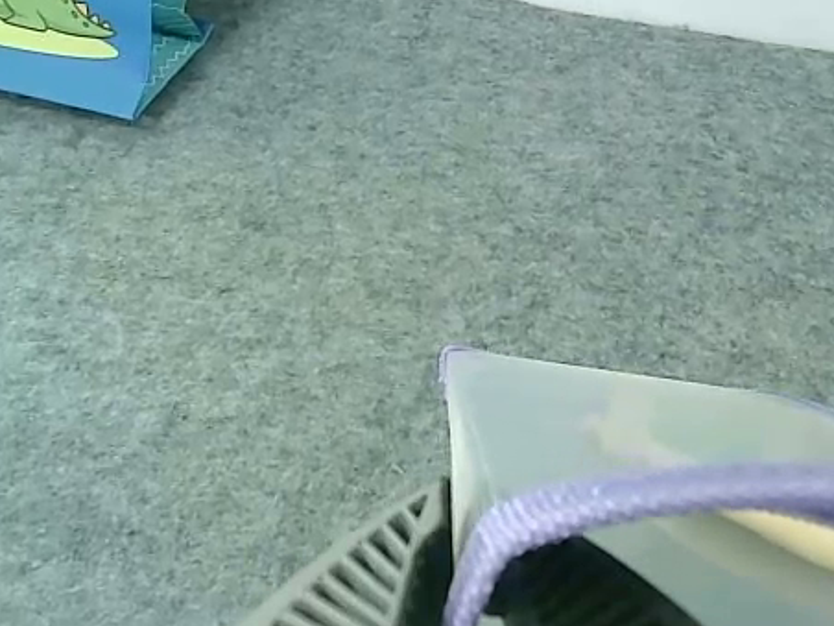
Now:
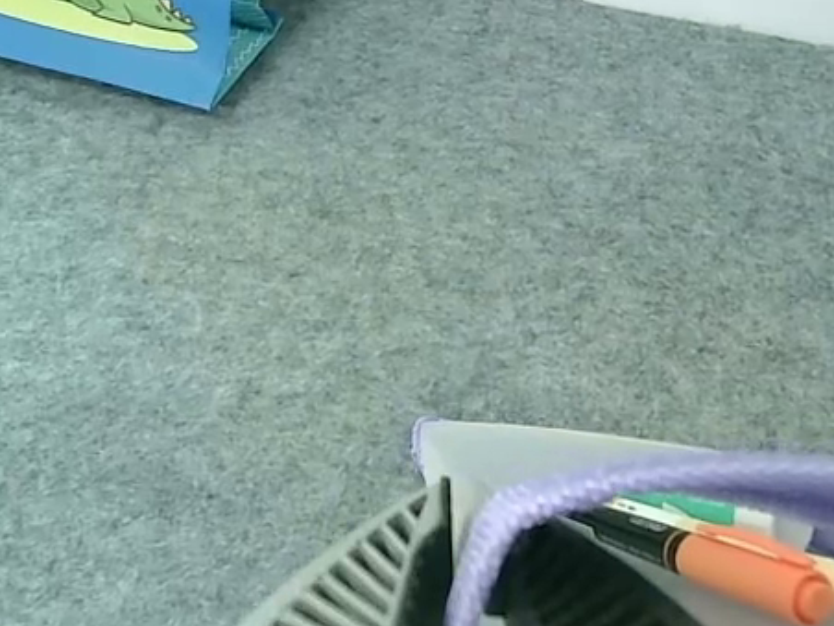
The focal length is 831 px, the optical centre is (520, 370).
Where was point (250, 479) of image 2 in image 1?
[176, 512]
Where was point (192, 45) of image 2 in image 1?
[112, 51]
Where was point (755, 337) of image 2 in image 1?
[719, 339]
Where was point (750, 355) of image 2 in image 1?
[714, 359]
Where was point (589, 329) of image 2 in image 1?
[544, 337]
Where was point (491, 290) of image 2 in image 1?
[438, 300]
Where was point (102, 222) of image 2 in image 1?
[15, 241]
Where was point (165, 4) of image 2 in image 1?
[81, 9]
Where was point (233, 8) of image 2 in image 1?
[155, 13]
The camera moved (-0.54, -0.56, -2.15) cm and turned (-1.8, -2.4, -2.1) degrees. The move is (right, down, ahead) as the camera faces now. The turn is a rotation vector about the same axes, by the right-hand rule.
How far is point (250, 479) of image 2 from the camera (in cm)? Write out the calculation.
Same point in image 1: (176, 512)
Lens distortion: small
Corrected for the turn = (176, 512) rotated by (1.8, 2.4, 2.1) degrees = (213, 471)
Parallax in x = 213 - 250 = -37 px
Pixels from centre = 213 - 520 = -307 px
Depth = (focal length × move right - pixels from centre × move ahead) / parallax = (831 × (-0.54) - (-307) × (-2.15)) / (-37) = (-448.74 - 660.05) / (-37) = -1108.79 / (-37) = 30.0 cm
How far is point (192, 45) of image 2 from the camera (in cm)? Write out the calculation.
Same point in image 1: (112, 51)
Lens distortion: small
Corrected for the turn = (112, 51) rotated by (1.8, 2.4, 2.1) degrees = (162, 13)
Parallax in y = 13 - 45 = -32 px
Pixels from centre = 13 - 370 = -357 px
Depth = (focal length × move down - pixels from centre × move ahead) / parallax = (831 × (-0.56) - (-357) × (-2.15)) / (-32) = (-465.36 - 767.55) / (-32) = -1232.91 / (-32) = 38.5 cm
